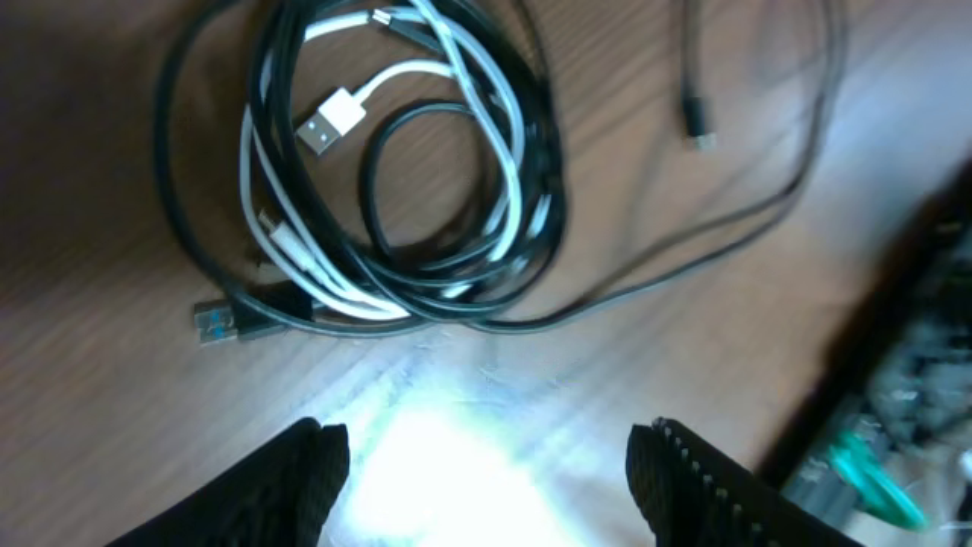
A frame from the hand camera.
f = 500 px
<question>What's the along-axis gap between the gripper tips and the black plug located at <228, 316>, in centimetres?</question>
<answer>Approximately 9.1 centimetres.</answer>
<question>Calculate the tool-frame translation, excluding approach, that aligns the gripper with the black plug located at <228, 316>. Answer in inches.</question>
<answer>3.9 inches to the left, 1.0 inches down.</answer>
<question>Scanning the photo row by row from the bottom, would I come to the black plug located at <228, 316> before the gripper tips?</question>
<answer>No.</answer>
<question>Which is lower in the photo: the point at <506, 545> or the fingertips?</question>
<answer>The point at <506, 545>.</answer>
